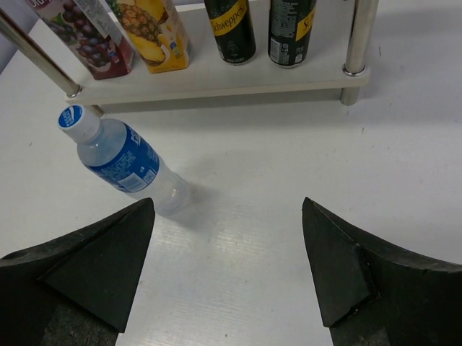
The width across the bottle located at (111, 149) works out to 6.0 cm.
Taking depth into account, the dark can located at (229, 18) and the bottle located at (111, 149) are 22.1 cm apart.
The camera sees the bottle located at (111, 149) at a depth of 28.2 cm.
